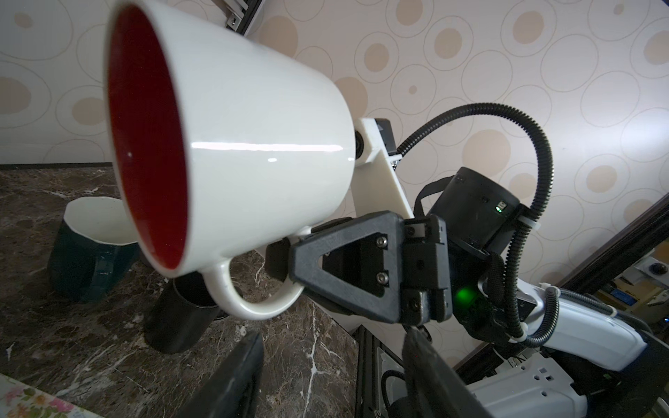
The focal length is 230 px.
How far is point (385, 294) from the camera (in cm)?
14.4
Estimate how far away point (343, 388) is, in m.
0.48
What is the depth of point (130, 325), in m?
0.32
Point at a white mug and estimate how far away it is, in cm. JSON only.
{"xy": [231, 125], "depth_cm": 6.8}
